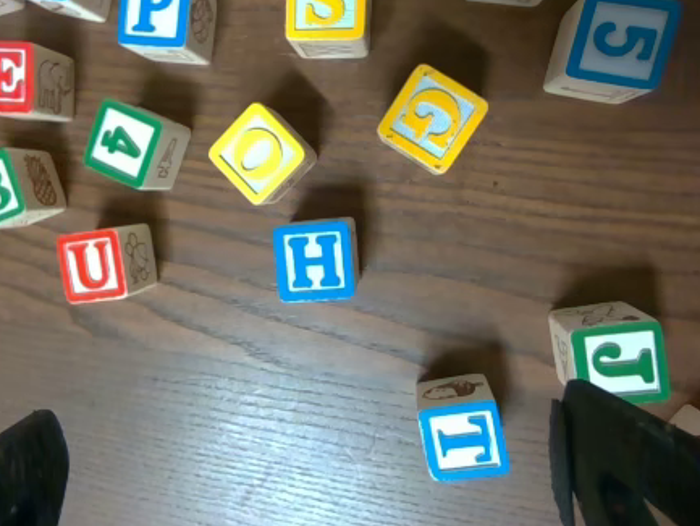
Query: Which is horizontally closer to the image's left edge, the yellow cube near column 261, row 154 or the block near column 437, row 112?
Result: The yellow cube
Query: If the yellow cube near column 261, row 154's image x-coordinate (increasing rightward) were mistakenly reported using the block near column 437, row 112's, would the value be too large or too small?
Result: Too large
